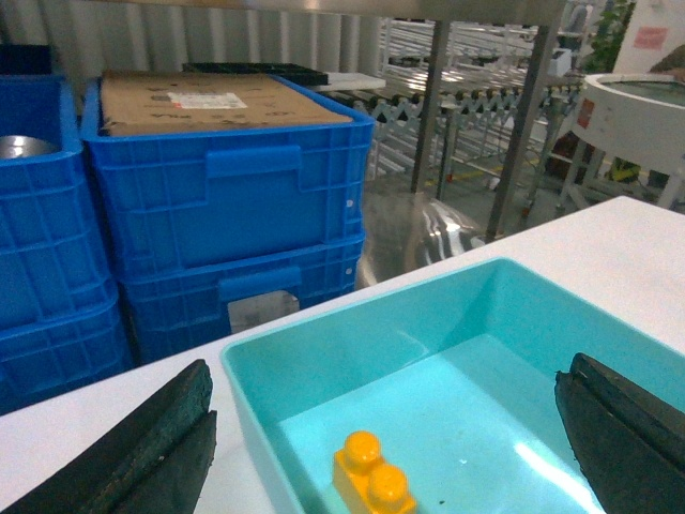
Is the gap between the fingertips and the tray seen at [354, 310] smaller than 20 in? Yes
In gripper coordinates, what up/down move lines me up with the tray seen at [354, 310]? 6.0 in down
